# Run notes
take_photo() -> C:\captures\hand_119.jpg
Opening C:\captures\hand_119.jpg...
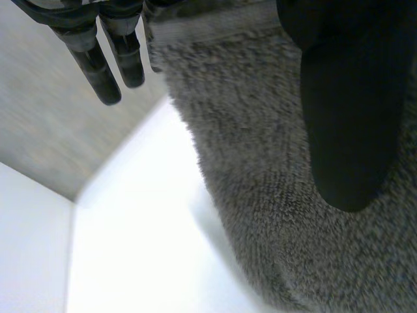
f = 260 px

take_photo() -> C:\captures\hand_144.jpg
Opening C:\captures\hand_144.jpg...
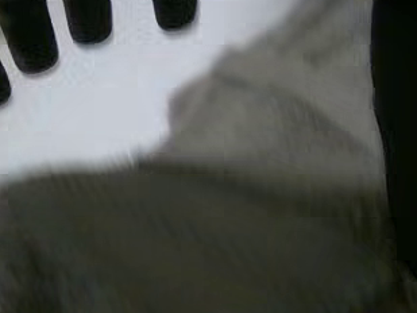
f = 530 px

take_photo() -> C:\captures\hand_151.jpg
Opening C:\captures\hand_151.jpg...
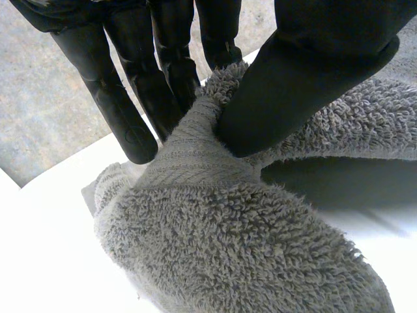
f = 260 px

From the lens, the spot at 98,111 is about 66 centimetres away.
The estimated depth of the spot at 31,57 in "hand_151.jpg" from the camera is 57 centimetres.
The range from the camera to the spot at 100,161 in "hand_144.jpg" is 39 centimetres.
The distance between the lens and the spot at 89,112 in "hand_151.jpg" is 65 centimetres.
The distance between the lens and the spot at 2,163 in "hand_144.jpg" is 49 centimetres.
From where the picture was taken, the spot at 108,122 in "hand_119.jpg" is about 67 centimetres away.
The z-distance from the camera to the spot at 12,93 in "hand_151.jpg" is 58 centimetres.
